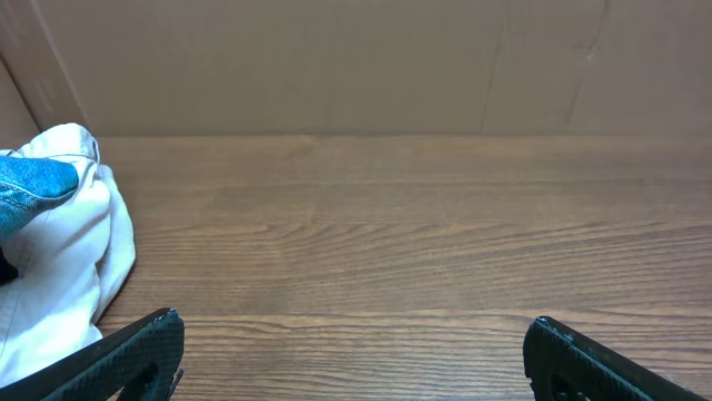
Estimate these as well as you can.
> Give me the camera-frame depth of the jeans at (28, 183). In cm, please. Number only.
20.3
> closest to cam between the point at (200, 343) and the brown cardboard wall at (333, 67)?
point at (200, 343)
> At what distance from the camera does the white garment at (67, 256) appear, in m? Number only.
0.289
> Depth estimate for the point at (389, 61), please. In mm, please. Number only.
548
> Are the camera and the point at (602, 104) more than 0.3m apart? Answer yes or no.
Yes
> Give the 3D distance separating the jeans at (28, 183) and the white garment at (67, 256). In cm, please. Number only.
11.2
